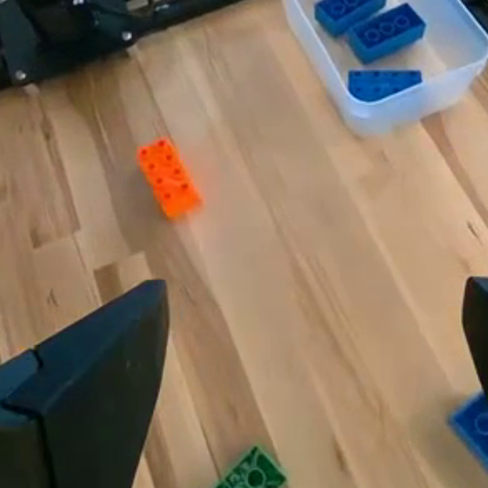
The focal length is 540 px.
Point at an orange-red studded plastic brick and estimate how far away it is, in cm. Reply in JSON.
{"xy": [177, 195], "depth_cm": 44.7}
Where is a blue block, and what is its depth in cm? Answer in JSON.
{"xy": [395, 29], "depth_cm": 48.6}
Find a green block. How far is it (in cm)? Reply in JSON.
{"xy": [253, 480], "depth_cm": 35.9}
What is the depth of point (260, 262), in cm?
43.6
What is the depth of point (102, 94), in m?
0.517
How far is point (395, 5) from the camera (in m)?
0.513
